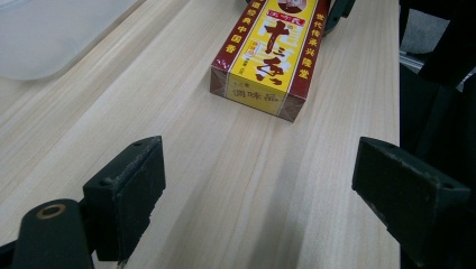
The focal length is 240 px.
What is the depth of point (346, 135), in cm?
15.9
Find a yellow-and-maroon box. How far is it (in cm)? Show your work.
Pixel: (263, 64)
Edge pixels: (227, 39), (314, 61)
Apparent size = √((314 - 227)² + (61 - 39)²) = 90 px
True size ≈ 5.7 cm
Distance = focal length · true size / apparent size = 240 · 5.7 / 90 = 15.2 cm
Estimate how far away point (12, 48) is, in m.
0.12
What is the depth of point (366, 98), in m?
0.18
